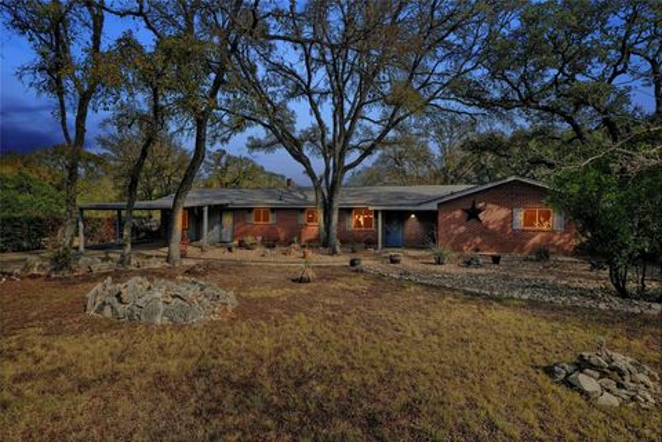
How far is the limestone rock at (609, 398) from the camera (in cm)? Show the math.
Endpoints: (597, 397), (620, 403)
Real size ≈ 29.3 cm
Apparent size = √((620 − 597)² + (403 − 397)²) = 24 px
Focal length ≈ 360 px
Depth = focal length × real size ÷ apparent size = 360 × 29.3 ÷ 24 = 439.5 cm
